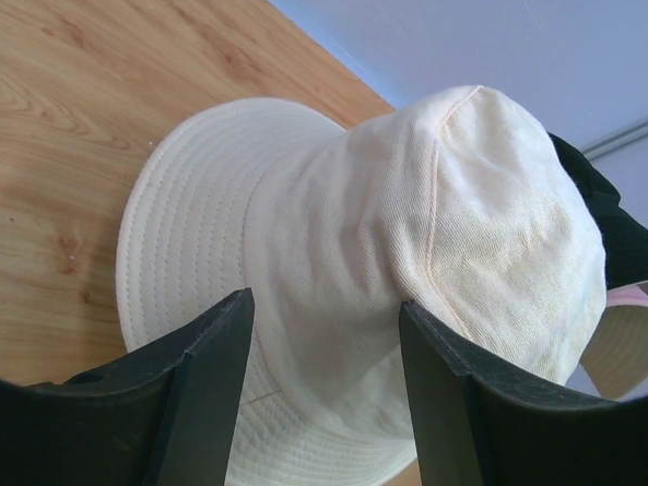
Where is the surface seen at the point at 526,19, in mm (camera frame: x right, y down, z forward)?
(299, -332, 630)

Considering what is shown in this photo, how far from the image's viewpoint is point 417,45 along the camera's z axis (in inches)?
26.02

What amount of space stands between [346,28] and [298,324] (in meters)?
0.577

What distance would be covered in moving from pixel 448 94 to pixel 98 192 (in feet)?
0.791

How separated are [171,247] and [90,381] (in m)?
0.130

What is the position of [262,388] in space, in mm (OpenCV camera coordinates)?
(-27, 65, 189)

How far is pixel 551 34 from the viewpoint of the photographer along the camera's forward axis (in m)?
0.653

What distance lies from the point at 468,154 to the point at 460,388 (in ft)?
0.387

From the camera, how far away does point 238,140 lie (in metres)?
0.230

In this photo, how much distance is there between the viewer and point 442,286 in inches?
6.07

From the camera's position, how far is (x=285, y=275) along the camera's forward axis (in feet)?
0.578

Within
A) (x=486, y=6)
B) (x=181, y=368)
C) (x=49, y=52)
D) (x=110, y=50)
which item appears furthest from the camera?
(x=486, y=6)

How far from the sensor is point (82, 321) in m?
0.259

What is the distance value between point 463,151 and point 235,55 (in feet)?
1.222

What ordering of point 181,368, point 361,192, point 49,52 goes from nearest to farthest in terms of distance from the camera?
point 181,368 < point 361,192 < point 49,52

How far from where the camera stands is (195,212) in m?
0.200

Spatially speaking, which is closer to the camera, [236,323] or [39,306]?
[236,323]

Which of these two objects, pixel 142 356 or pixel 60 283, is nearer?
pixel 142 356

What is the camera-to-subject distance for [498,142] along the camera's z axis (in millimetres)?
178

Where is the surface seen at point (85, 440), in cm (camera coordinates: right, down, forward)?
(-3.0, 2.5, 5.3)

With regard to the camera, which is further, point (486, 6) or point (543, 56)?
point (543, 56)

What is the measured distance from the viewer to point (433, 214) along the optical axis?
15.1 cm

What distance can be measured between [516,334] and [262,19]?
51.7 centimetres
